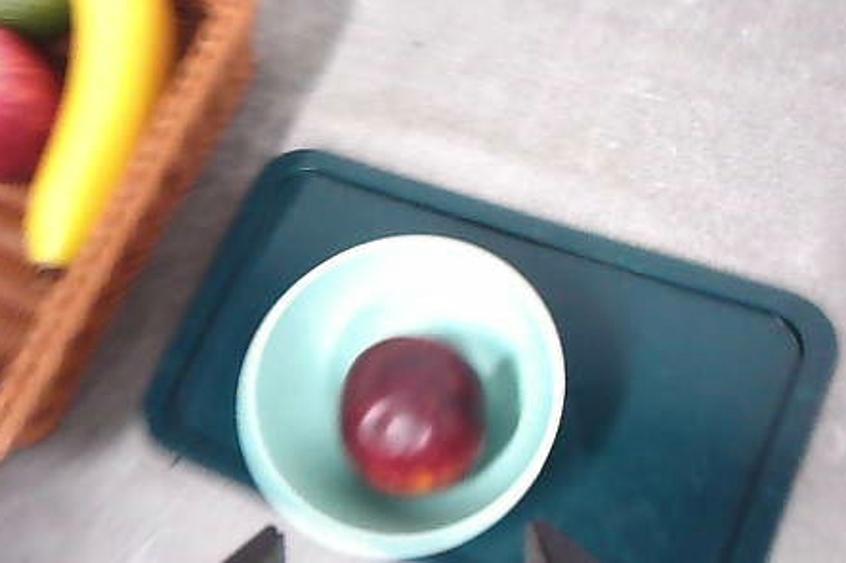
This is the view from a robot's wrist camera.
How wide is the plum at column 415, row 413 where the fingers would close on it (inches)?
approx. 2.1 inches
